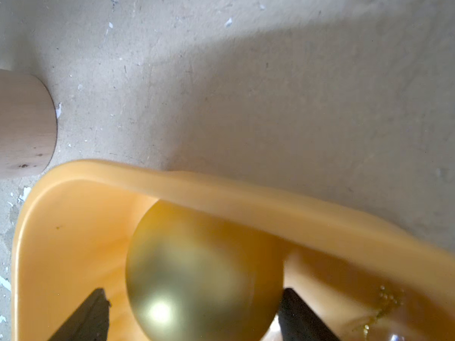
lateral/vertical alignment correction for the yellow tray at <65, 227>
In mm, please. That's 55 mm left and 14 mm up.
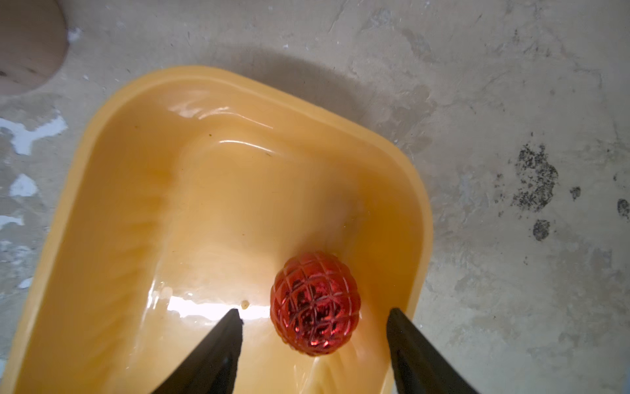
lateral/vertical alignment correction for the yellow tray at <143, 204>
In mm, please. That's 97 mm left and 28 mm up.
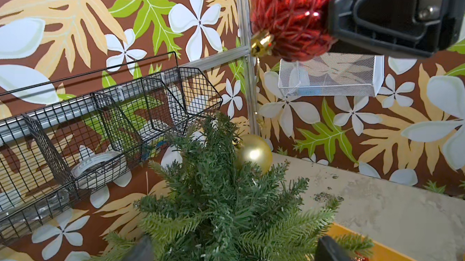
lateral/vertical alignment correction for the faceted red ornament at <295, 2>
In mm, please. That's 28 mm right and 84 mm up.
